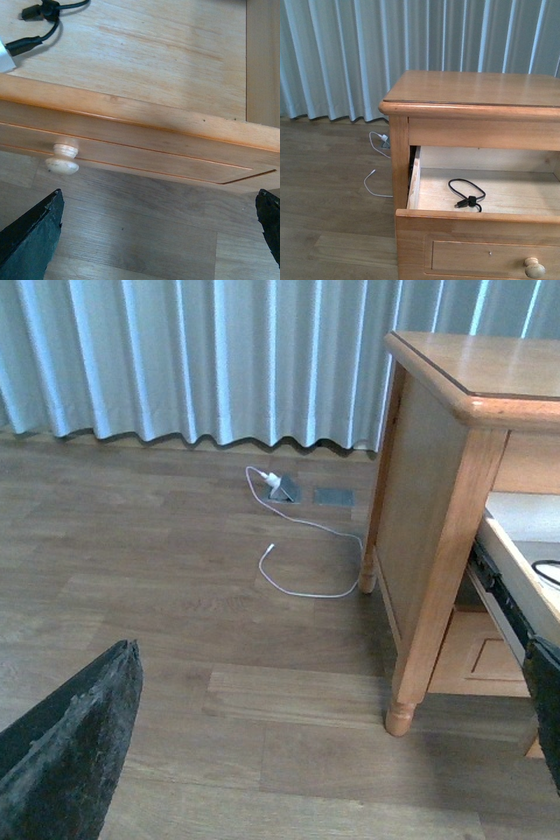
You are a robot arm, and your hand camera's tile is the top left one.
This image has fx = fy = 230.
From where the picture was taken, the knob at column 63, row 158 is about 166 millimeters away.
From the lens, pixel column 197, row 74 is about 253 millimeters away.
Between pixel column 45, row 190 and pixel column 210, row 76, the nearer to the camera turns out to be pixel column 210, row 76.
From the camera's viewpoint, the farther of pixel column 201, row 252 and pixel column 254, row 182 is pixel column 201, row 252.
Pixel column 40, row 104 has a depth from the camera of 111 millimeters.
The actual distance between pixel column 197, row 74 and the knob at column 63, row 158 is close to 169 millimeters.
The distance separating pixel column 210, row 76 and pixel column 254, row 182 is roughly 123 millimeters.
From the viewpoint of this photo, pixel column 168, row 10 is 276 millimeters away.
